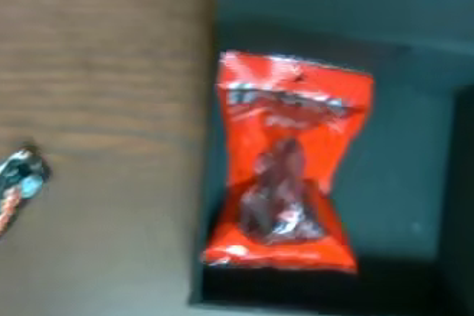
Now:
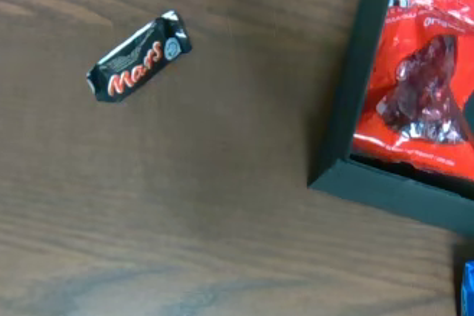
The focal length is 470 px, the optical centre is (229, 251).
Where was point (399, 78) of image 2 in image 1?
[255, 177]
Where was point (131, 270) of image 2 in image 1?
out of view
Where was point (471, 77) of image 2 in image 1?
[328, 159]
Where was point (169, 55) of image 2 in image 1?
[28, 193]
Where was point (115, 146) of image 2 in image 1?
[1, 286]
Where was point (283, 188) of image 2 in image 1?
[168, 293]
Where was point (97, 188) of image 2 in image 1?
out of view
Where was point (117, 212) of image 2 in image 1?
out of view
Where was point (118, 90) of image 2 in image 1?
out of view
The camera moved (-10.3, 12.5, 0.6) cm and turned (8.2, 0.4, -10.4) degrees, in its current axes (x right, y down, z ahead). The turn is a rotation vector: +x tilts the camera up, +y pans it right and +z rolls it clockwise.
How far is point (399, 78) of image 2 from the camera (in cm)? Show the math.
Match in image 1: (255, 177)
Lens distortion: small
Corrected for the turn = (255, 177) rotated by (-8.2, -0.4, 10.4) degrees = (258, 250)
Shift in y = 250 - 78 = 172 px
Pixels from centre = 250 - 251 = -1 px
Depth = (focal length * move down - pixels from centre * move ahead) / shift = (470 * 12.5 - (-1) * 0.6) / 172 = (5875 - (-0.6)) / 172 = 5875.6 / 172 = 34.2 cm
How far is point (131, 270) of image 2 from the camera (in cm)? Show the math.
Match in image 1: out of view, so can't triangulate
Estimated depth: about 34.7 cm
